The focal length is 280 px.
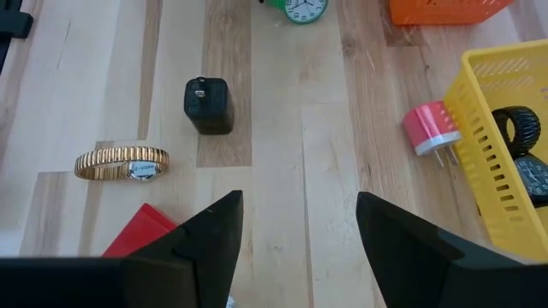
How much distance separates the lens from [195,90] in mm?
207

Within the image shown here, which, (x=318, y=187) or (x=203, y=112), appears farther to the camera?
(x=318, y=187)

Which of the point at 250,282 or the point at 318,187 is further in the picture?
the point at 318,187

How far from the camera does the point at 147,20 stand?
0.277 metres

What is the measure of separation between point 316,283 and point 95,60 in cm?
27.9

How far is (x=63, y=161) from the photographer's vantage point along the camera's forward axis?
0.761ft

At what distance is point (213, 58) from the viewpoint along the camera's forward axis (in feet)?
0.865

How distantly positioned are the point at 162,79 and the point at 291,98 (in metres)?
0.120

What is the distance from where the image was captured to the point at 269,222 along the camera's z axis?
218 mm

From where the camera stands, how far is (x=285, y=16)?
27.9 centimetres

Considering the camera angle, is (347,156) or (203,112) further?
(347,156)

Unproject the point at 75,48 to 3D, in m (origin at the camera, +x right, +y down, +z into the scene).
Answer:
(-0.191, -0.104, 0.266)

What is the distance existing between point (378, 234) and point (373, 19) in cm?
25.9

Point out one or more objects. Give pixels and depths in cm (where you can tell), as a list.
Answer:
- gold watch (122, 164)
- black watch (517, 128): 21.1 cm
- black charger block (207, 104): 20.6 cm

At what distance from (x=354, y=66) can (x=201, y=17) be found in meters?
0.158

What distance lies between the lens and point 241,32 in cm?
27.3

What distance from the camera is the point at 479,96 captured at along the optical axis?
187 mm

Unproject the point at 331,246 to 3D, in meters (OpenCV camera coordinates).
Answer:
(0.044, 0.069, 0.213)
